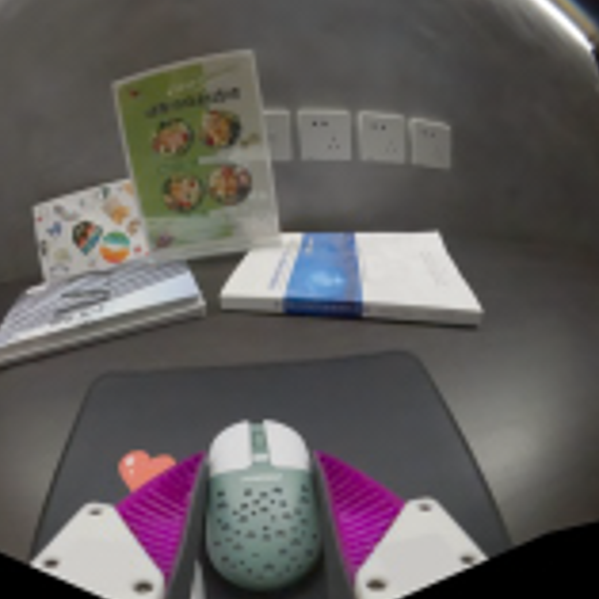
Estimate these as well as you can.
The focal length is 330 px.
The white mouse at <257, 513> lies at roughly 11.7 cm from the camera.
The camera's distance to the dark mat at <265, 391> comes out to 26.0 cm.
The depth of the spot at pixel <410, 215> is 60.4 cm.
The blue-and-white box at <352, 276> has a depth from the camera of 40.2 cm.
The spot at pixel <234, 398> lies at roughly 25.1 cm from the camera.
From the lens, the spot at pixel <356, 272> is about 41.1 cm away.
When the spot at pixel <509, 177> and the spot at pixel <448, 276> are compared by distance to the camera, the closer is the spot at pixel <448, 276>.
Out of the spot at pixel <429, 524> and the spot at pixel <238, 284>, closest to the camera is the spot at pixel <429, 524>.
